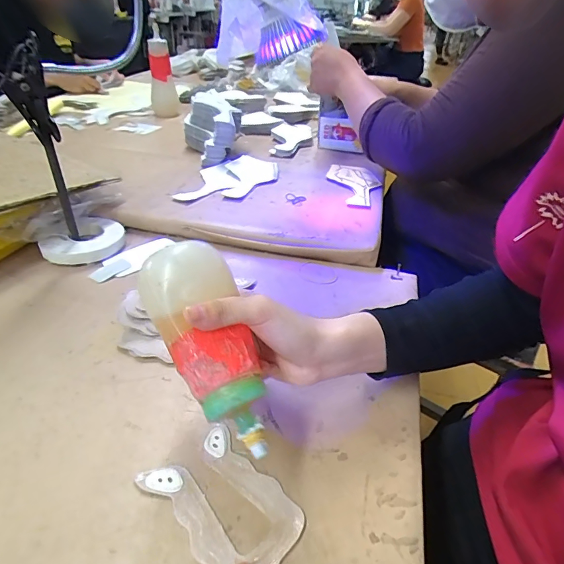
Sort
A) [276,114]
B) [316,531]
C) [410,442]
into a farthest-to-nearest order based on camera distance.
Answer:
[276,114] → [410,442] → [316,531]

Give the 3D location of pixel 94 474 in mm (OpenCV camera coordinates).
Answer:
(-142, 146, 306)

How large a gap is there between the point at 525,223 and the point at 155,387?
0.35m

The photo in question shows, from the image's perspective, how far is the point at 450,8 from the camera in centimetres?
64.8

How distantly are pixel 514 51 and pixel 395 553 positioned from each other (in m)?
0.59

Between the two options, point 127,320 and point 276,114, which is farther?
point 276,114

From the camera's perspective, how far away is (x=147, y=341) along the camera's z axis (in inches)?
16.11

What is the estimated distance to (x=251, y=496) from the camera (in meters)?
0.29

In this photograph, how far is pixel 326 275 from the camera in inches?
20.99

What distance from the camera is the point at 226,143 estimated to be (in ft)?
2.44

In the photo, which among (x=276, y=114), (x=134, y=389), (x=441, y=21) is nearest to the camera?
(x=134, y=389)

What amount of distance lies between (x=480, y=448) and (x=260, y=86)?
1.28 metres

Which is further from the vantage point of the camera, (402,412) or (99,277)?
(99,277)

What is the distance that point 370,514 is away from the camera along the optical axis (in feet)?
0.94

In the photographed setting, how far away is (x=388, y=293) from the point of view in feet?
1.65

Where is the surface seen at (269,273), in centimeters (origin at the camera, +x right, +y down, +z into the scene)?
(-1.6, -1.1, 53.0)

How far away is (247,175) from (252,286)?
29.6 centimetres

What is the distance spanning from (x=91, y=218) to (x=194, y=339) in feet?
1.37

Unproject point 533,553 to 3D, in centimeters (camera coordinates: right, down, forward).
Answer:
(18.3, 19.7, 29.3)

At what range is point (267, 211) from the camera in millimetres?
616

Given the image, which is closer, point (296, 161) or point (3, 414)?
point (3, 414)

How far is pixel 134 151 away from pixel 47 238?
13.92 inches

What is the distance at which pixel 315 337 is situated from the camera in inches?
11.96
